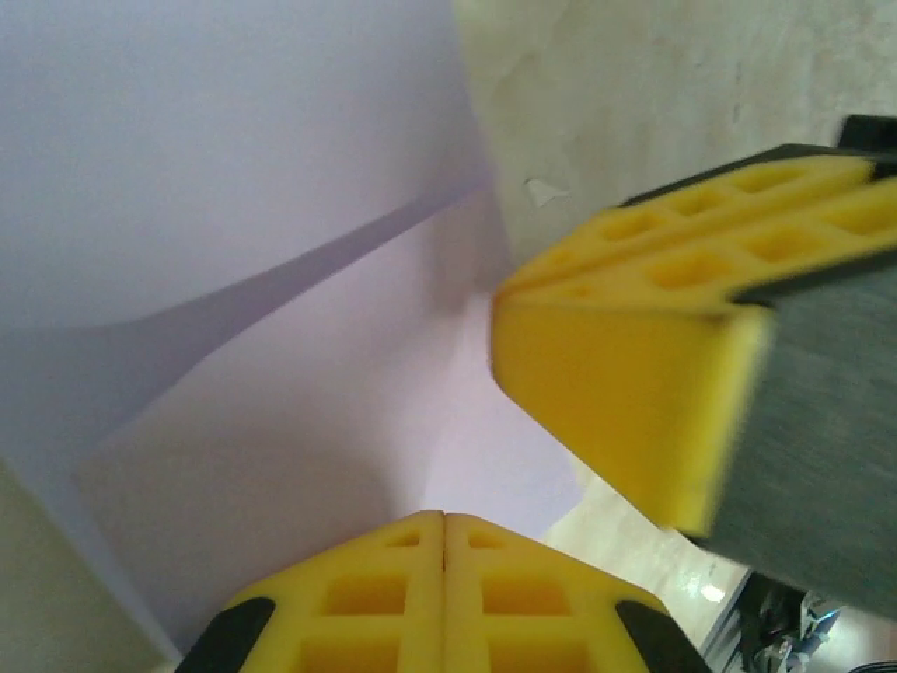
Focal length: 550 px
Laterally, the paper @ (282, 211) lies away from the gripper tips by 2.7 cm left.
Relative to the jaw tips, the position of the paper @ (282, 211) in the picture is higher.
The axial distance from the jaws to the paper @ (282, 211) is 2.1 cm.
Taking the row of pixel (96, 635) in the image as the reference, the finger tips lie above it.
